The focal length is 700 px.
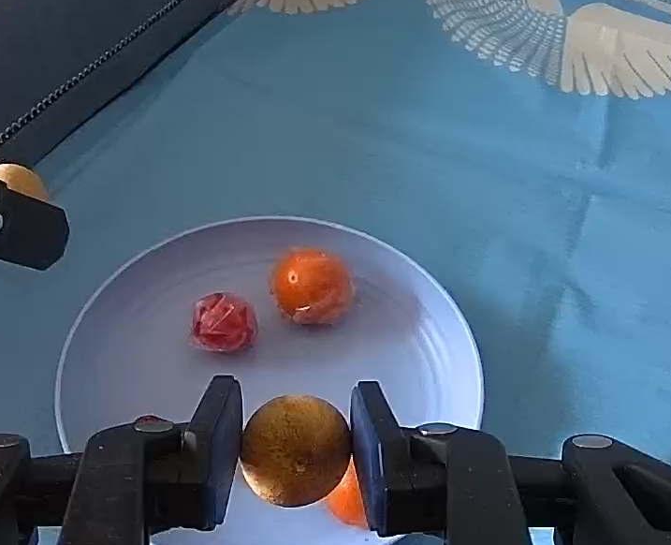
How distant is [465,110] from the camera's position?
19.56 inches

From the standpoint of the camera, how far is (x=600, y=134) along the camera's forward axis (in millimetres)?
481

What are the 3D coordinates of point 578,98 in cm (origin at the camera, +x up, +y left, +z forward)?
(13.1, -18.9, 50.7)

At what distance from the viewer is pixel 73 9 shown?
43.8cm

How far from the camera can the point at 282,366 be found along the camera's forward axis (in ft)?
1.15

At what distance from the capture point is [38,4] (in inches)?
16.10

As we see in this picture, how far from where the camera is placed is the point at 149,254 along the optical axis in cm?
36.6

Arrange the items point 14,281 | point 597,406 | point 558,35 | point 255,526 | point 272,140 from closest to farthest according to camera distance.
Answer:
point 255,526 → point 597,406 → point 14,281 → point 272,140 → point 558,35

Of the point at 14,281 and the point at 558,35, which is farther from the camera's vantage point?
the point at 558,35

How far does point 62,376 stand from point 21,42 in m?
0.23

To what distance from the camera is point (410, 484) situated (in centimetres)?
9.7

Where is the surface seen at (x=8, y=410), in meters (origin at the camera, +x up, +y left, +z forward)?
(-0.071, 0.162, 0.320)

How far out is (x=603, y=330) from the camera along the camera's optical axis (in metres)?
0.37

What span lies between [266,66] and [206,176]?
134 mm

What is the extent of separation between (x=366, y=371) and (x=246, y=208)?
134mm

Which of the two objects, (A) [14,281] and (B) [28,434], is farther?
(A) [14,281]

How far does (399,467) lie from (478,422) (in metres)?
0.22

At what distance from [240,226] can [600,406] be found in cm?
21.6

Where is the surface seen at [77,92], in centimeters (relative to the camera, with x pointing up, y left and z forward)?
(12.8, 18.4, 46.6)

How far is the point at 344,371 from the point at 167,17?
35.2 centimetres

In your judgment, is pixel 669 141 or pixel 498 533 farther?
pixel 669 141

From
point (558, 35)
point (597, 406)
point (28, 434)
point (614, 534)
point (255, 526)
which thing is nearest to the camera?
point (614, 534)

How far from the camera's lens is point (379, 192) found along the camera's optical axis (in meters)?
0.44
